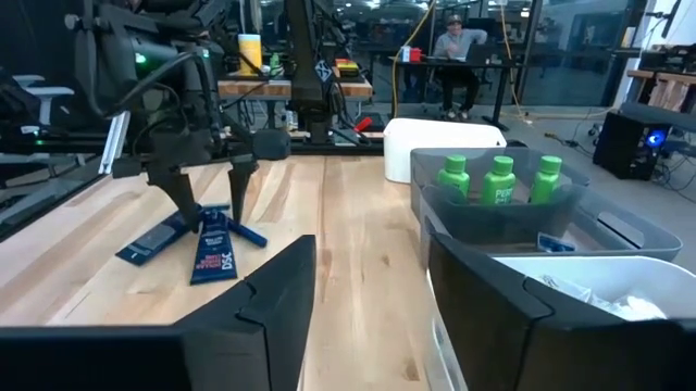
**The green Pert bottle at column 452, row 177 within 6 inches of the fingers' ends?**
no

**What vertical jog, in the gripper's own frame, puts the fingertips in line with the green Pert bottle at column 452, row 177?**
2.9 inches down

